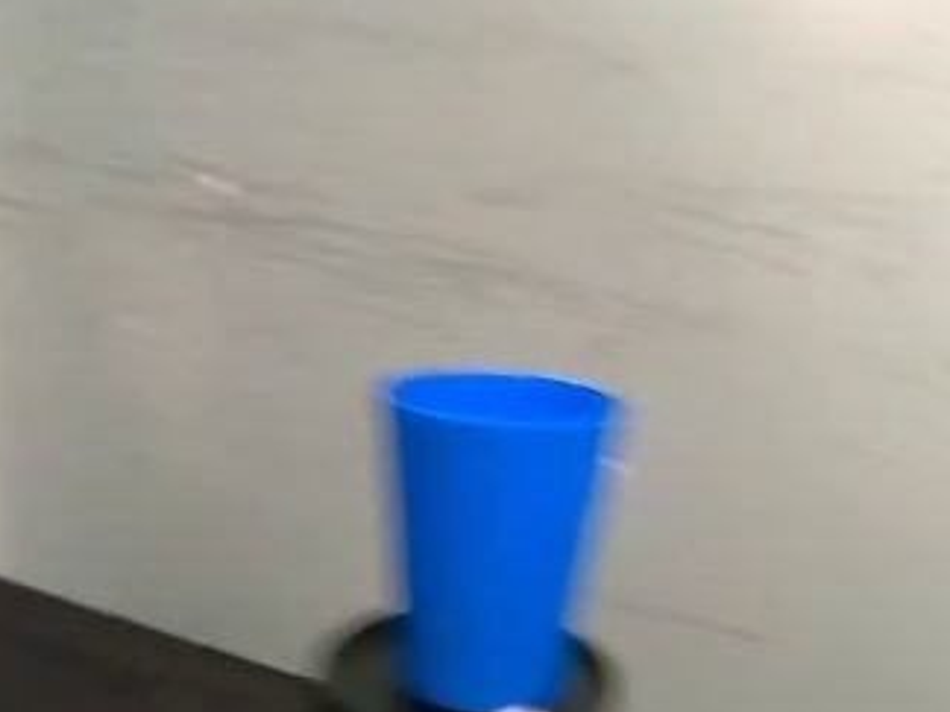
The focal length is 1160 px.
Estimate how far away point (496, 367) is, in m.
0.743
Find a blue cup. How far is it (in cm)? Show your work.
Pixel: (494, 534)
Opposite edges: (397, 543), (587, 543)
Apparent size = 587 − 397 = 190 px
Actual size ≈ 4.9 cm
Distance from the camera = focal length × actual size ÷ apparent size = 1160 × 4.9 ÷ 190 = 29.9 cm
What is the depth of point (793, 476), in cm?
66.6
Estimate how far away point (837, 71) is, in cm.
60.7
